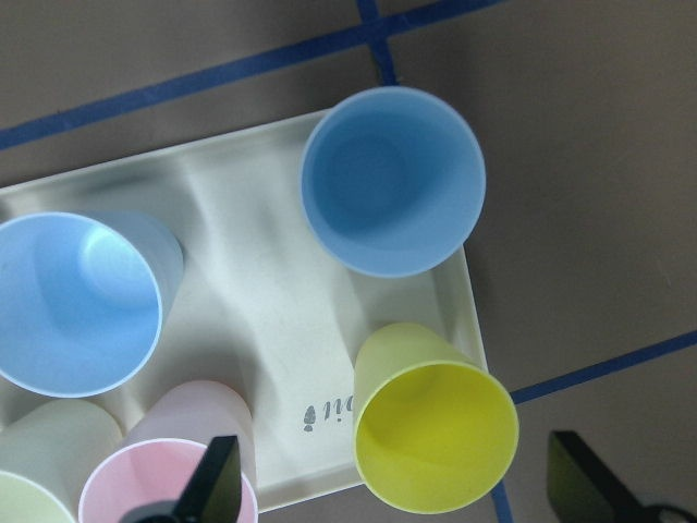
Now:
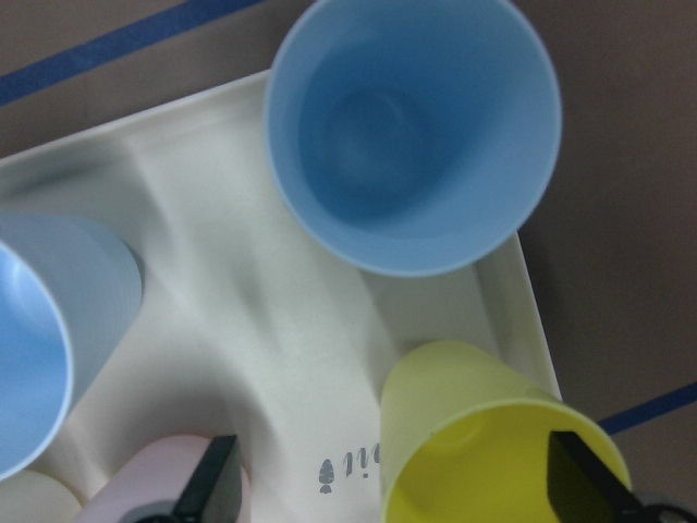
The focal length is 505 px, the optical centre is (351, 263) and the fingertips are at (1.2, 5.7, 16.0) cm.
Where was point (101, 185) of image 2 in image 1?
[158, 190]
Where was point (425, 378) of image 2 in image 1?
[389, 347]
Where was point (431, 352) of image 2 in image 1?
[394, 330]
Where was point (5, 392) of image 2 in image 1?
[88, 340]
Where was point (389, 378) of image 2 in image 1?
[362, 348]
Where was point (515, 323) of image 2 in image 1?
[458, 312]
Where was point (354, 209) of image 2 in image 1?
[347, 223]
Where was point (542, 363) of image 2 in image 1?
[475, 343]
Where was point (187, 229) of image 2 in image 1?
[221, 227]
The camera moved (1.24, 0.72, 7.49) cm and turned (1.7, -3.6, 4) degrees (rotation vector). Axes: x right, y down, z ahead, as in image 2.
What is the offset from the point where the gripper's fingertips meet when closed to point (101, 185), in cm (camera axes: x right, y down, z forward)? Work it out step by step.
In image 1: (158, 190)
Lens distortion: small
With the camera's turn undone = (158, 190) rotated by (-1.7, 3.6, -4) degrees = (190, 219)
Disparity in x = 190 - 101 = 89 px
Pixels from centre = 190 - 351 = -161 px
Depth = (focal length * move right - pixels from centre * move ahead) / disparity = (505 * 1.24 - (-161) * 7.49) / 89 = (626.2 - (-1205.89)) / 89 = 1832.09 / 89 = 20.6 cm
Right of the camera = (x - centre x) * depth / focal length = (101 - 351) * 20.6 / 505 = -10.2 cm
Down from the camera = (y - centre y) * depth / focal length = (185 - 263) * 20.6 / 505 = -3.2 cm
Offset = (right, down, depth) - fingertips = (-10.2, -3.2, 20.6) - (1.2, 5.7, 16.0) = (-11.4, -8.9, 4.6) cm
Between the fingers? no
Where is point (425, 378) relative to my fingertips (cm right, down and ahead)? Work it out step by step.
In image 1: (389, 347)
Lens distortion: small
With the camera's turn undone = (389, 347) rotated by (-1.7, 3.6, -4) degrees = (428, 359)
Disparity in y = 359 - 378 = -19 px
Pixels from centre = 359 - 263 = 96 px
Depth = (focal length * move down - pixels from centre * move ahead) / disparity = (505 * 0.72 - 96 * 7.49) / (-19) = (363.6 - 719.04) / (-19) = -355.44 / (-19) = 18.7 cm
Right of the camera = (x - centre x) * depth / focal length = (425 - 351) * 18.7 / 505 = 2.7 cm
Down from the camera = (y - centre y) * depth / focal length = (378 - 263) * 18.7 / 505 = 4.3 cm
Offset = (right, down, depth) - fingertips = (2.7, 4.3, 18.7) - (1.2, 5.7, 16.0) = (1.5, -1.4, 2.7) cm
Between the fingers? no
